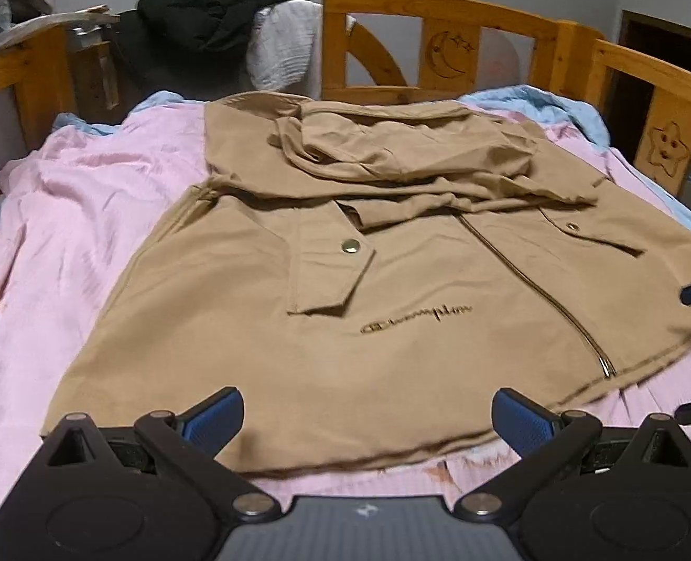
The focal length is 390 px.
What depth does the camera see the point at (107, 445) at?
The point at (107, 445) appears at a camera distance of 2.7 in.
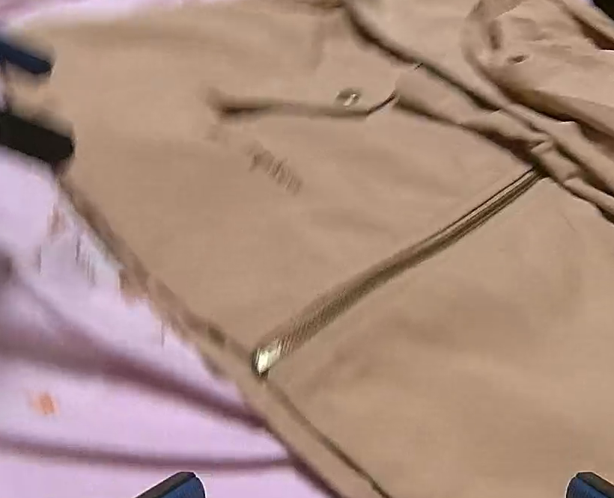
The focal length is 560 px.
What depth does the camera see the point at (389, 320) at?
The point at (389, 320) appears at a camera distance of 8.4 in.
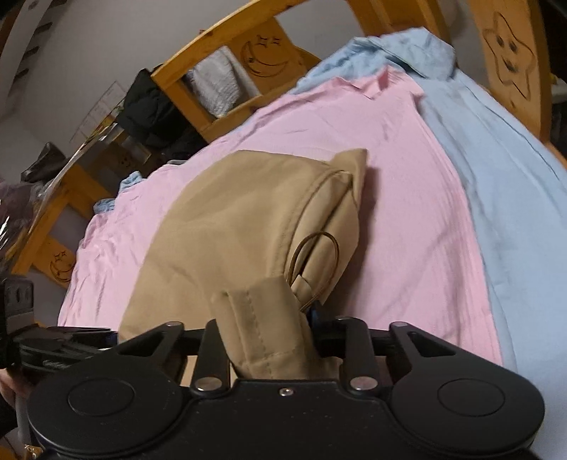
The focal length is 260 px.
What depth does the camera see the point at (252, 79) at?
The point at (252, 79) appears at a camera distance of 19.4 in.
